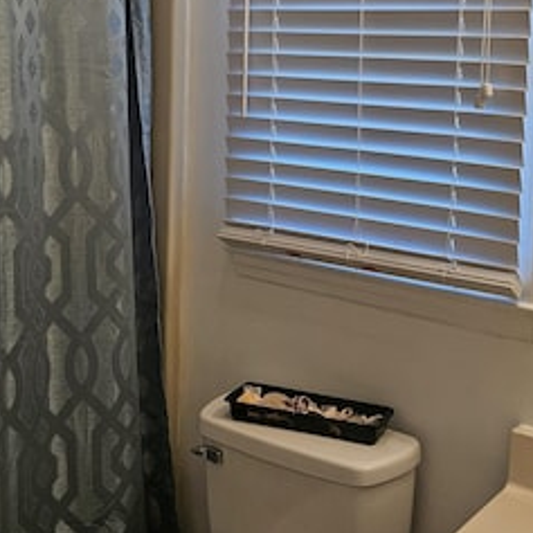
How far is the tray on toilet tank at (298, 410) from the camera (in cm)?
181.8
